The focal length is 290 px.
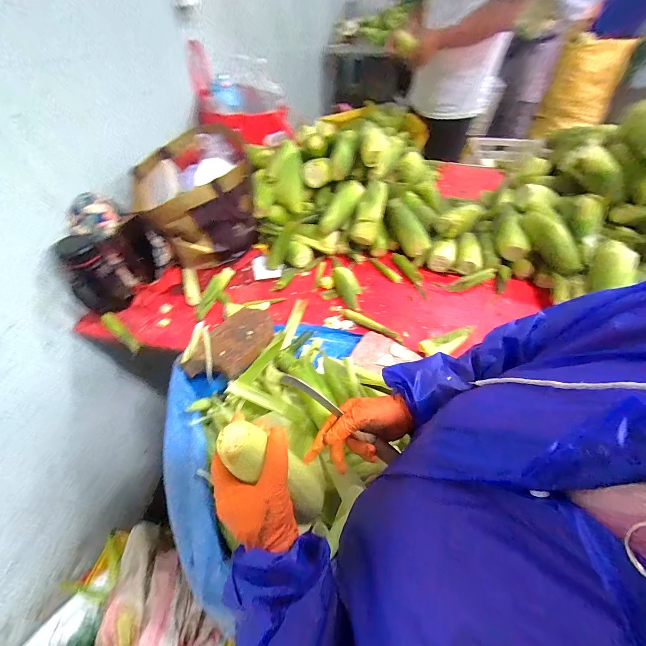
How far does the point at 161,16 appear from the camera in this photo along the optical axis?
85.0cm

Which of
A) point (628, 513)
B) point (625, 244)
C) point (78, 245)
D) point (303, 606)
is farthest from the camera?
point (625, 244)

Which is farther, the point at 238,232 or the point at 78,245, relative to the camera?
the point at 238,232

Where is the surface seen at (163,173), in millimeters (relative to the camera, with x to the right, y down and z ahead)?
(-377, -354, 687)

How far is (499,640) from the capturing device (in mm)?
147

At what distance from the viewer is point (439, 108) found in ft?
4.336

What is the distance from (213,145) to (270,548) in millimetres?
901

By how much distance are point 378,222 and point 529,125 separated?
208.4 centimetres

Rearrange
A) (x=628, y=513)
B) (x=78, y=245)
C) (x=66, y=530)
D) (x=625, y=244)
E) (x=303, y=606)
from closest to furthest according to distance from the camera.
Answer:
(x=628, y=513) → (x=303, y=606) → (x=78, y=245) → (x=625, y=244) → (x=66, y=530)

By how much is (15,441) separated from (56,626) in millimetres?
462

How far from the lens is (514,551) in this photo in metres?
0.165

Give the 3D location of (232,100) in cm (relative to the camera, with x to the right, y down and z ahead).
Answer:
(-31.6, -77.3, 101.1)

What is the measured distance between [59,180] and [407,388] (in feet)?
2.756

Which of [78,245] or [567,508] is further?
[78,245]

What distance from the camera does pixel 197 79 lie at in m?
0.960

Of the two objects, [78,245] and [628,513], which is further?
[78,245]

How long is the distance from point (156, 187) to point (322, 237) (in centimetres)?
43.6

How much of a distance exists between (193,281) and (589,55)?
2491mm

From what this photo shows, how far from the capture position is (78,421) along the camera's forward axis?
79.3 cm

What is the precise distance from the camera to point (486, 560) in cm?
17.3

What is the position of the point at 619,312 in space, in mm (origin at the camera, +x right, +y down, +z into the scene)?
(231, -8, 226)

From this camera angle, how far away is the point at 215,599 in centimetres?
47.5

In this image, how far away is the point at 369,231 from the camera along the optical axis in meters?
0.846
